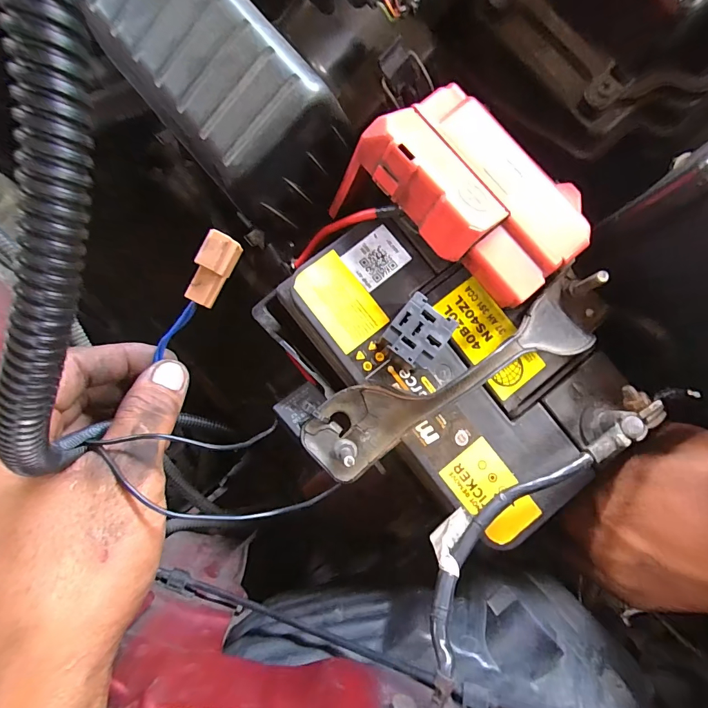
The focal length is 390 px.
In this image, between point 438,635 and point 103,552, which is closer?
point 103,552

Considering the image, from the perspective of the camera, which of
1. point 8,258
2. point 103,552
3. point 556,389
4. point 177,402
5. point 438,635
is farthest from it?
point 8,258

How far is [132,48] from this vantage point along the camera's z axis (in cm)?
21.7

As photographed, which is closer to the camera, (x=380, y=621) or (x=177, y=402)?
(x=177, y=402)

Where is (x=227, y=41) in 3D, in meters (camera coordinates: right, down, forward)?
(-0.064, -0.158, 0.199)

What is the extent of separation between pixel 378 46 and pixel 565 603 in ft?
1.129

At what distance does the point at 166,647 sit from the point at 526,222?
27.2 cm

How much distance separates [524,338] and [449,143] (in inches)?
4.12

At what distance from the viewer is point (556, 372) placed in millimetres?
214

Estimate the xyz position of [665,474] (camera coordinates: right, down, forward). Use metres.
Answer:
(0.154, 0.059, 0.194)

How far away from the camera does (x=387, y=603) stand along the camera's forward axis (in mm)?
236

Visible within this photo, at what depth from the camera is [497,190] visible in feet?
0.638

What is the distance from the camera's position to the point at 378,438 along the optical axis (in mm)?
207

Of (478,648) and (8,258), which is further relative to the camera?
(8,258)

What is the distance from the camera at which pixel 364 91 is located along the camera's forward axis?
24.2 centimetres

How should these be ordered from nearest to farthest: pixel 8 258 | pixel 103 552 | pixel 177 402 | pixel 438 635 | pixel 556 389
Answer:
pixel 103 552, pixel 438 635, pixel 177 402, pixel 556 389, pixel 8 258

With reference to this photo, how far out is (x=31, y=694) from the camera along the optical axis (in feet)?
0.363

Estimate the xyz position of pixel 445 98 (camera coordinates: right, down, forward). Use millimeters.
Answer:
(47, -131, 201)

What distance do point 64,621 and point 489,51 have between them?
32.4cm

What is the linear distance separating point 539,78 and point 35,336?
0.268m

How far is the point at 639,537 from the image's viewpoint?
0.195 meters

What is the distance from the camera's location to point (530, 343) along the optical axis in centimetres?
20.3

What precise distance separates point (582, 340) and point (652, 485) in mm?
79
